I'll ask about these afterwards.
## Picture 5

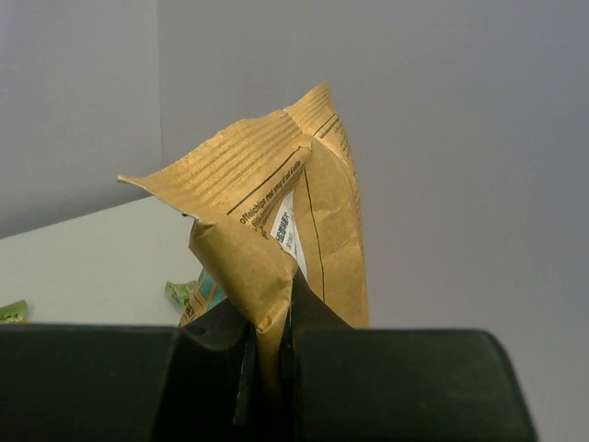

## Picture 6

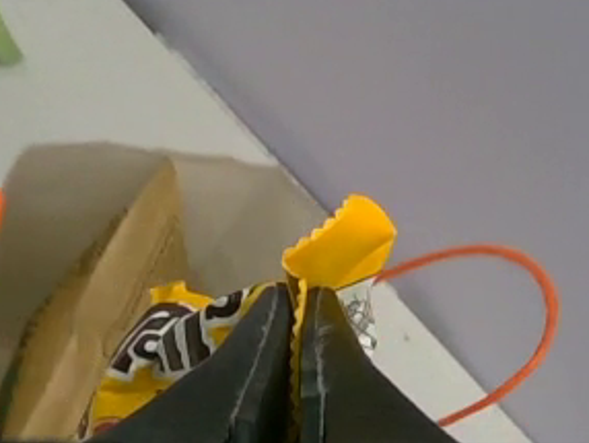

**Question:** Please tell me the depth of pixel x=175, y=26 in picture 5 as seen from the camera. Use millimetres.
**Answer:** 710

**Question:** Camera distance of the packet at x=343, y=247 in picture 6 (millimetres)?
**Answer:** 150

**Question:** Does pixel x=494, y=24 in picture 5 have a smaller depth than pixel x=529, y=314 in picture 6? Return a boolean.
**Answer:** True

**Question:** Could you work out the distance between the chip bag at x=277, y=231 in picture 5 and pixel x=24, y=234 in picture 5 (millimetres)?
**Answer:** 841

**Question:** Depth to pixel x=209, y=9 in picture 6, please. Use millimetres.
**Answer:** 691

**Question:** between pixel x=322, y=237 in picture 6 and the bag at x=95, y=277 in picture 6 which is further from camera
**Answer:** bag at x=95, y=277 in picture 6

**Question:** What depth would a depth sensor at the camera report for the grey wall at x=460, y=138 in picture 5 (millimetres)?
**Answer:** 396

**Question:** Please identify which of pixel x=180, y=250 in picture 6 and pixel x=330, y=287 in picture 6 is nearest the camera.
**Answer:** pixel x=330, y=287 in picture 6

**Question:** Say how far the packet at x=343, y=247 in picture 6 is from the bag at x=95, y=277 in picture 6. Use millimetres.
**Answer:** 208

